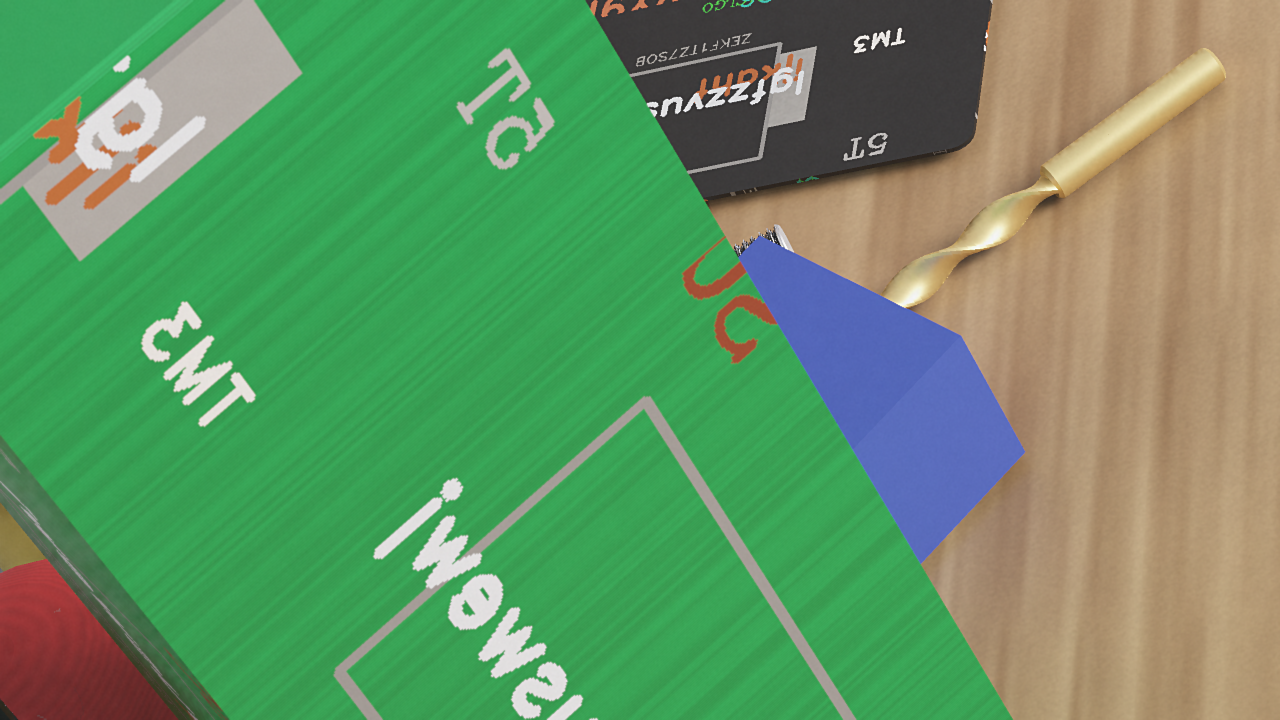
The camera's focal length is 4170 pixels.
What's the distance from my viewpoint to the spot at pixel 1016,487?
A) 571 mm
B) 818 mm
A
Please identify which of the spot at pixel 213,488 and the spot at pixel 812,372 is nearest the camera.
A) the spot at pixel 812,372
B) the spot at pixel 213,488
B
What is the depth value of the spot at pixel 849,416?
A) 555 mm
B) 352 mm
A
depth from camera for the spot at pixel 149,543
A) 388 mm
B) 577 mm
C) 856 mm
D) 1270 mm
A
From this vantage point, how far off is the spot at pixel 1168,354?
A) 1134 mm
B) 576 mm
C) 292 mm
B
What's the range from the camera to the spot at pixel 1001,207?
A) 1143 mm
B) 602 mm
B
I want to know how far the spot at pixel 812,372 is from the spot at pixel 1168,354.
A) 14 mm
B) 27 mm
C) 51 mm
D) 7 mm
C
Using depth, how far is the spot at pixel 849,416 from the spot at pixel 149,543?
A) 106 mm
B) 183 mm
B
